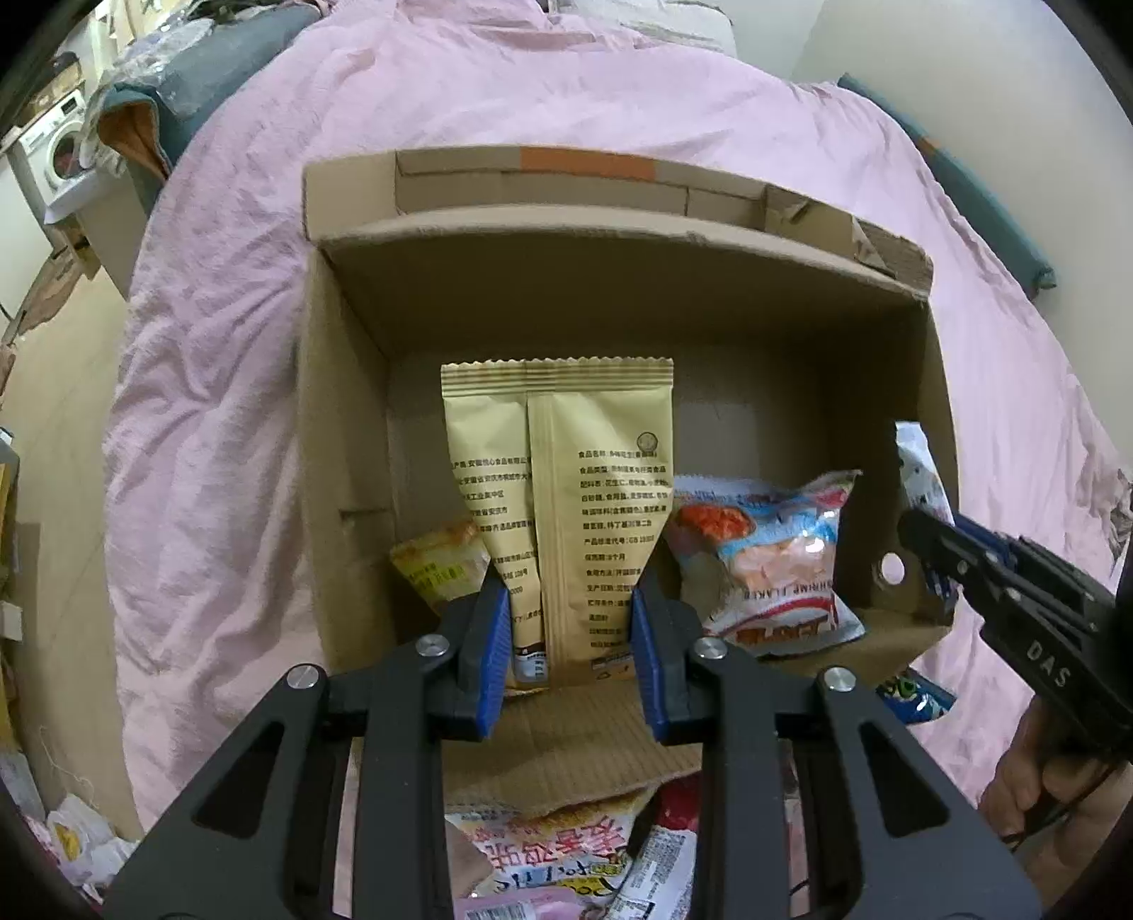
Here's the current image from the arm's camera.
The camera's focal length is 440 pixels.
the depth move for the tall tan snack bag at <600, 417> to reach the cardboard box at <792, 318>, relative to the camera, is farther
Which way the cardboard box at <792, 318> moves to reach the tall tan snack bag at <600, 417>, left or right in the image: left.
